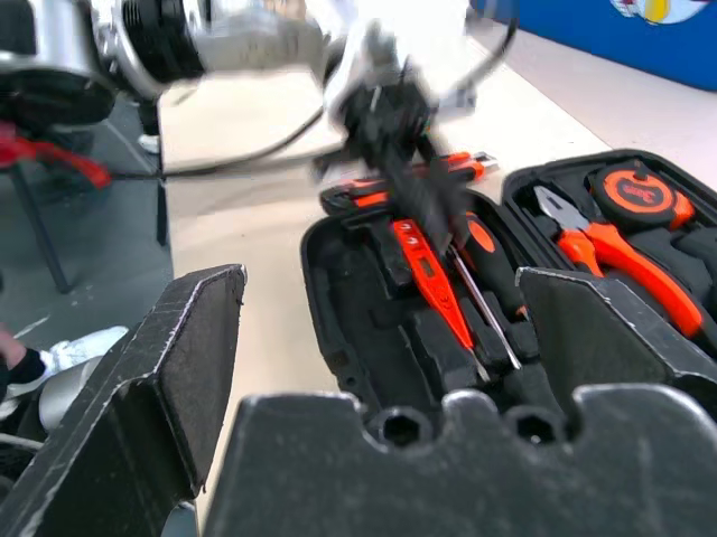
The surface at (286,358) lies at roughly 10 inches from the camera.
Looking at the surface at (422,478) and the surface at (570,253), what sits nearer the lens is the surface at (422,478).
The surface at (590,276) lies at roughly 3 inches from the camera.
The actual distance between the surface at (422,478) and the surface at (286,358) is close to 9 inches.
